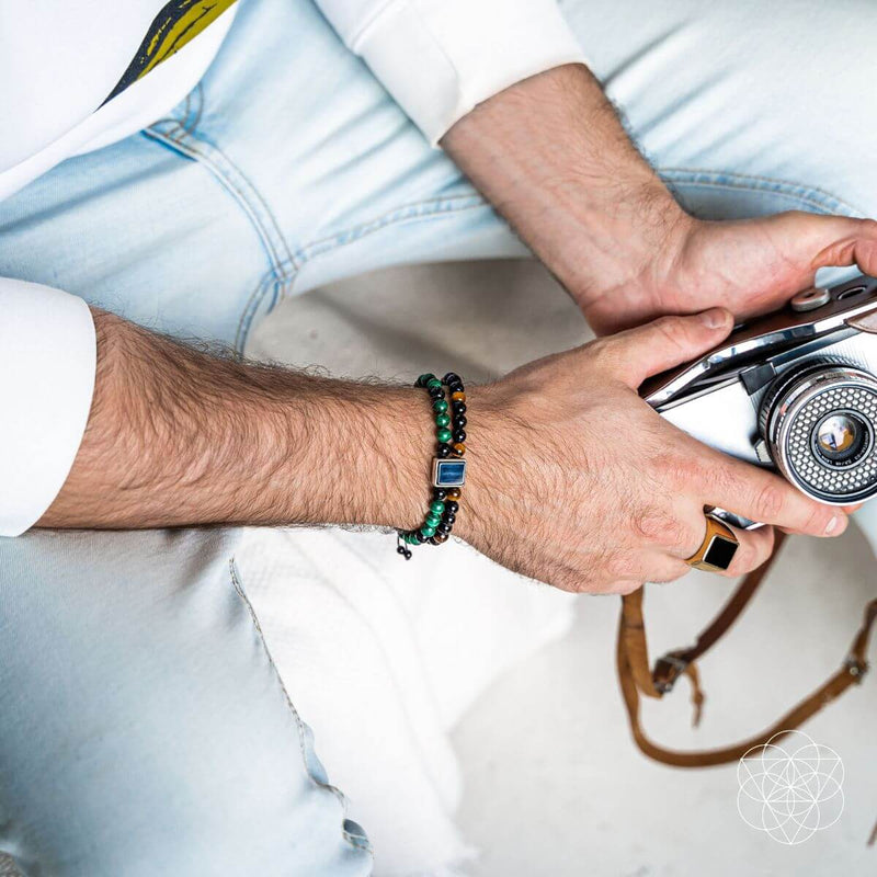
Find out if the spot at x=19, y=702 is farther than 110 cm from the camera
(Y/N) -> N
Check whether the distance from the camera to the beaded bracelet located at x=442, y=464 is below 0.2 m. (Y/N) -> N
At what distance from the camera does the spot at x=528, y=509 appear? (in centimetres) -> I'd estimate 61 cm.
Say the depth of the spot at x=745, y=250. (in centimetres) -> Estimated at 64 cm.
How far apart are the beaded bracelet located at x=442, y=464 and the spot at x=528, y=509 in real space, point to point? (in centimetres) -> Around 5 cm.
